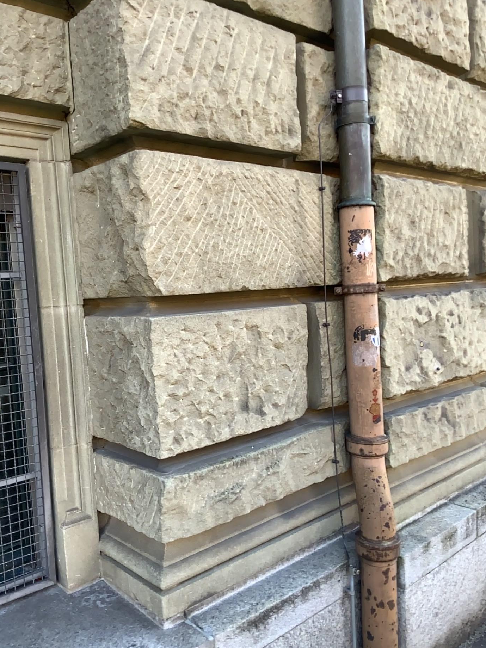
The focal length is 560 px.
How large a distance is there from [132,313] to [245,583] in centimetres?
105

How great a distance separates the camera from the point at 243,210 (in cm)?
195

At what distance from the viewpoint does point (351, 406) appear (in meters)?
2.26

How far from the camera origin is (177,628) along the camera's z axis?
5.82 ft

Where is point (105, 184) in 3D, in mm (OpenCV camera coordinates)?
(-463, -471, 1884)

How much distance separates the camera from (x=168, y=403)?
1.76 meters

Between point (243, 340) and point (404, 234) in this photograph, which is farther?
point (404, 234)

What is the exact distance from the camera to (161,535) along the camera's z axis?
178 centimetres

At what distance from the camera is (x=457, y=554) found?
2477 millimetres

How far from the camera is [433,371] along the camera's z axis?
2564 mm

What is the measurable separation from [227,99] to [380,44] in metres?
0.82

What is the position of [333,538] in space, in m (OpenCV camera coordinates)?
(0.37, 0.87, 2.27)

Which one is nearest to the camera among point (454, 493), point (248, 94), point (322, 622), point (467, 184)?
point (248, 94)

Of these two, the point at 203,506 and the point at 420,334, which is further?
the point at 420,334

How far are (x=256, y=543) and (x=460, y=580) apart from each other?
109cm

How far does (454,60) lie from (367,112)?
82 cm

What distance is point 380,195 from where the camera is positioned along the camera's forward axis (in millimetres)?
2300

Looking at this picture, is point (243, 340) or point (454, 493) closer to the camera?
point (243, 340)

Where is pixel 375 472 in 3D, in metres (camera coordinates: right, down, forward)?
(0.52, 0.58, 2.18)

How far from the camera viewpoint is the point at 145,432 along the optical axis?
1793mm

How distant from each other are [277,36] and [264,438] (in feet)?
4.88

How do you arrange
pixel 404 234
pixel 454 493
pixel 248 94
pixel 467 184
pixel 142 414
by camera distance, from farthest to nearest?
pixel 467 184 > pixel 454 493 > pixel 404 234 > pixel 248 94 > pixel 142 414

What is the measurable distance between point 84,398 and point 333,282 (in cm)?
108
